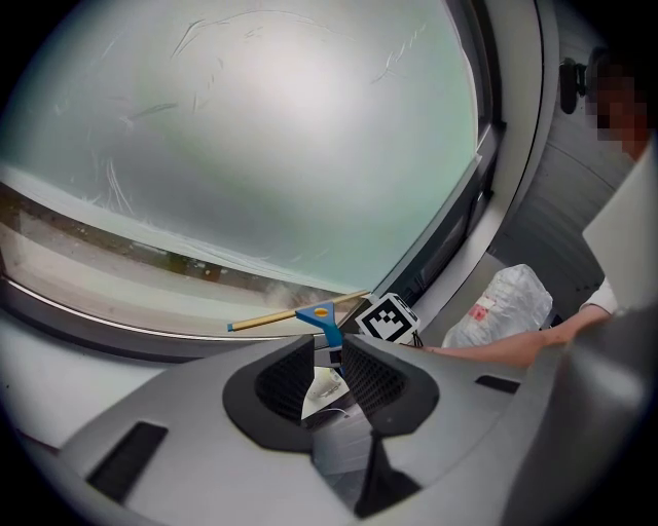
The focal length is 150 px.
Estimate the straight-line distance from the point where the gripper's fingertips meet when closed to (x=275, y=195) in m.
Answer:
0.30

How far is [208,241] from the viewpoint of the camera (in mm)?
287

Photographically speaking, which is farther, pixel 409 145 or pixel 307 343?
pixel 409 145

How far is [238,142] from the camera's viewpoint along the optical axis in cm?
21.2

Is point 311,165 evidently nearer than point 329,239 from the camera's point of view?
Yes

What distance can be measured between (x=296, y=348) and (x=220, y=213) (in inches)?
12.06

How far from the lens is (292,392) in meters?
0.08

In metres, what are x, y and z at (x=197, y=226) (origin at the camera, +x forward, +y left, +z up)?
(0.258, 0.257, 0.070)

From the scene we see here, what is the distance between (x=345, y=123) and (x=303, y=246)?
327mm

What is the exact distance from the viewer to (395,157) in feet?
1.33

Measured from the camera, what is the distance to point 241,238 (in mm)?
327

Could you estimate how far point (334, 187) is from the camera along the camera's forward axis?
1.221 feet

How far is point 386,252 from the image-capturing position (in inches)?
28.33

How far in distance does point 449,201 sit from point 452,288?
41.45 inches

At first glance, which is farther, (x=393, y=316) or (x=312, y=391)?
(x=312, y=391)

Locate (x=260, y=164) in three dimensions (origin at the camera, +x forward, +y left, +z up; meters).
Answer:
(0.258, 0.124, 0.185)

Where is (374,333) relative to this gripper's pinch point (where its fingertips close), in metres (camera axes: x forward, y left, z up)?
(0.090, -0.061, -0.048)

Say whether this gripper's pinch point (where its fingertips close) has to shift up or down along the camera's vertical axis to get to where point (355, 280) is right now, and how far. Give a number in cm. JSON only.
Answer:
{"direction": "down", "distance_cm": 4.0}

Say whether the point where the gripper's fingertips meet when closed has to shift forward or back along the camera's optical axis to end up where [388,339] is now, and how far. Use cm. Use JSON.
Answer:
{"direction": "forward", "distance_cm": 8.0}

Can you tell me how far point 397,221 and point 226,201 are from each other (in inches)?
24.10

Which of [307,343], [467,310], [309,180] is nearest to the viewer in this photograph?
[307,343]

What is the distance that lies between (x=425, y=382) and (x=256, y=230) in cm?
37.0

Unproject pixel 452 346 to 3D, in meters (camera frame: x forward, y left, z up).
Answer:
(0.447, -0.483, -0.325)

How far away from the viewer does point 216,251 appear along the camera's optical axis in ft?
1.01

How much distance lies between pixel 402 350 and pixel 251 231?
0.35m

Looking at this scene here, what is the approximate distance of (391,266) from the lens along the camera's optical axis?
86.1cm

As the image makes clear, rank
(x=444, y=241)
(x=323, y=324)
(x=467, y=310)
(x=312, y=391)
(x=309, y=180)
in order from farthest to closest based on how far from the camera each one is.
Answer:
1. (x=467, y=310)
2. (x=444, y=241)
3. (x=312, y=391)
4. (x=309, y=180)
5. (x=323, y=324)
